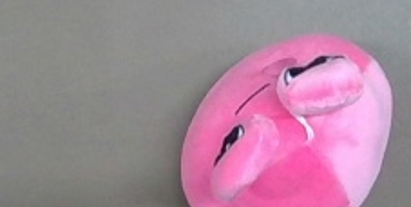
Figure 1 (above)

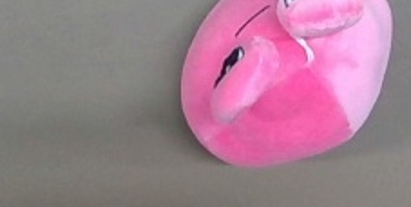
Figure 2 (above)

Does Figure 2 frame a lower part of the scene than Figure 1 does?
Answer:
yes
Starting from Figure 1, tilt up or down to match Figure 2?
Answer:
down
